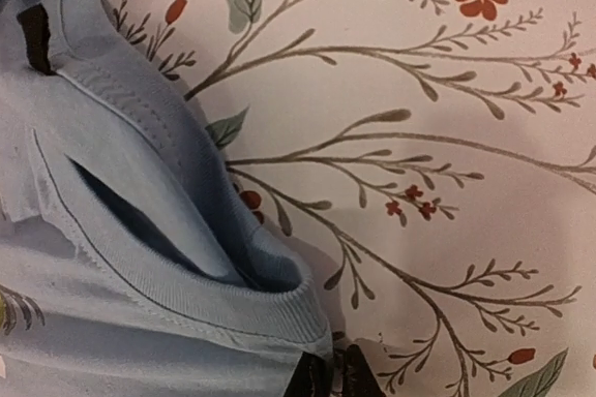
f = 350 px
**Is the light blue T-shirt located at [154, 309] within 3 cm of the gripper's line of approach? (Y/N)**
N.

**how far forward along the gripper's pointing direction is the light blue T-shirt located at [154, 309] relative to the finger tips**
8 mm.

